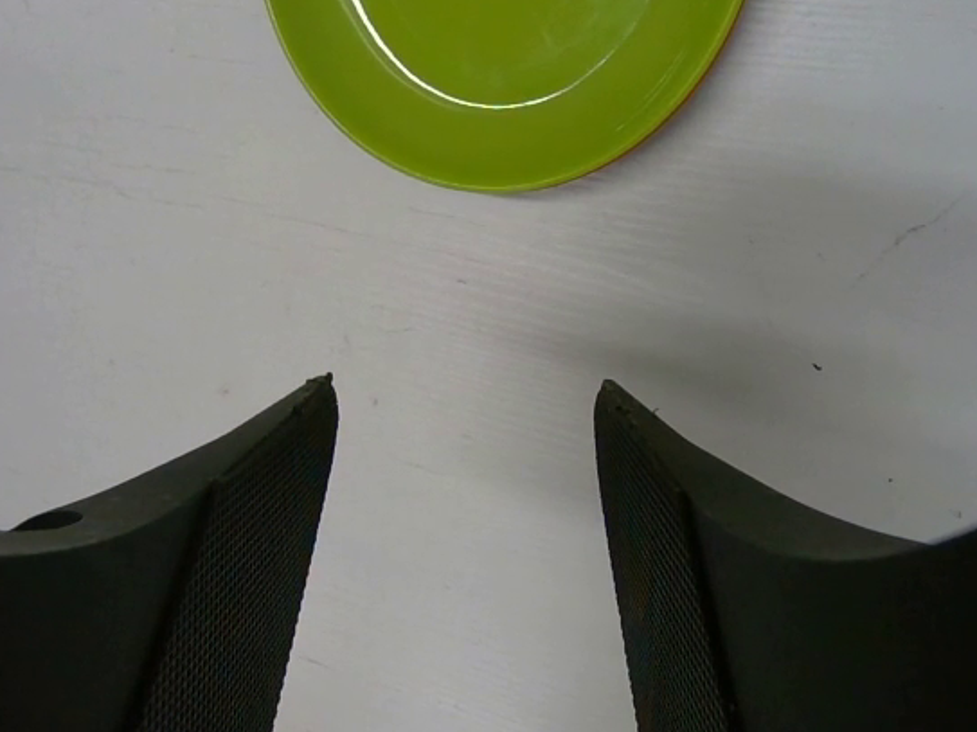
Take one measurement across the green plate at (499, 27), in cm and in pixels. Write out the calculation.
Physical size ≈ 13.9 cm
Edges: (277, 32), (727, 32)
Size in pixels = 727 - 277 = 450 px
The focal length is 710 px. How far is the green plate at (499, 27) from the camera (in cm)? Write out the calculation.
Distance = focal length * physical size / size in pixels = 710 * 13.9 / 450 = 21.9 cm
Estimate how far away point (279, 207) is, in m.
0.280
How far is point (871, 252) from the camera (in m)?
0.215
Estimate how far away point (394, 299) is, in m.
0.276
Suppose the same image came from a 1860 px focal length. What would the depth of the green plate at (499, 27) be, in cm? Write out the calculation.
Distance = focal length * physical size / size in pixels = 1860 * 13.9 / 450 = 57.5 cm
